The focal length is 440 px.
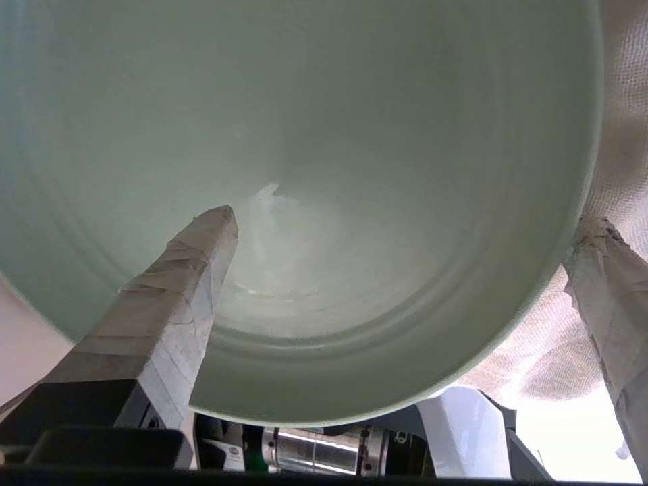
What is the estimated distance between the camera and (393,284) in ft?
0.462

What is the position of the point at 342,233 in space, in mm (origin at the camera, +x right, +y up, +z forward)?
(7, 3, 145)

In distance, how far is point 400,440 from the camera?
555mm

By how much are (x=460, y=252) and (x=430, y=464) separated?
468 mm

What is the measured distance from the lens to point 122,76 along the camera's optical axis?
0.146 meters

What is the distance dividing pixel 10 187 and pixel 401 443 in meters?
0.531

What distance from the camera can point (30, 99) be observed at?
0.492 feet

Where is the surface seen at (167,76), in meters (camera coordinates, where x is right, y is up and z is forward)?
(-0.050, 0.053, 0.144)

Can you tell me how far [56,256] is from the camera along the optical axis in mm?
163

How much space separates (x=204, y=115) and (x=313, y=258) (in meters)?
0.059

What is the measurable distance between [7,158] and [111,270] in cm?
4.8

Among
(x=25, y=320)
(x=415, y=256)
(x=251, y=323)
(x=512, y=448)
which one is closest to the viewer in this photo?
(x=415, y=256)

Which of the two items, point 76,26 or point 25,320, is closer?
point 76,26

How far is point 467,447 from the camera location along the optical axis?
0.465 metres

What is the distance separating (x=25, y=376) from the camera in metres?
0.224

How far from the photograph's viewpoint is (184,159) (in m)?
0.154

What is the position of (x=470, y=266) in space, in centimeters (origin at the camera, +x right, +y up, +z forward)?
(4.3, -0.7, 12.3)

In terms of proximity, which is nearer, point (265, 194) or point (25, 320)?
point (265, 194)

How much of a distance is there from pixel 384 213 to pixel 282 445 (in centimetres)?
57.1

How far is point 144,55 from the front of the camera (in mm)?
143

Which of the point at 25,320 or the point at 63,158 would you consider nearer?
the point at 63,158

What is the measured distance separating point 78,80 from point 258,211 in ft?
0.234

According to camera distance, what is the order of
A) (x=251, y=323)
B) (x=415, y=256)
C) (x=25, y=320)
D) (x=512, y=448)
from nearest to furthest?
1. (x=415, y=256)
2. (x=251, y=323)
3. (x=25, y=320)
4. (x=512, y=448)
